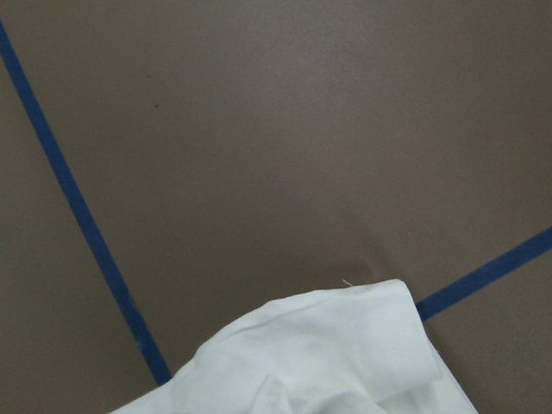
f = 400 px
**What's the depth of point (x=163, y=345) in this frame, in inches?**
9.0

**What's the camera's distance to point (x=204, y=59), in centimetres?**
25.2

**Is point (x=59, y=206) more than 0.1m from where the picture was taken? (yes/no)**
Yes

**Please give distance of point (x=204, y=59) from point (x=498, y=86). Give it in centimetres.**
17.6

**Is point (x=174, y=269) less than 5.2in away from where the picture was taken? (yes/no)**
No

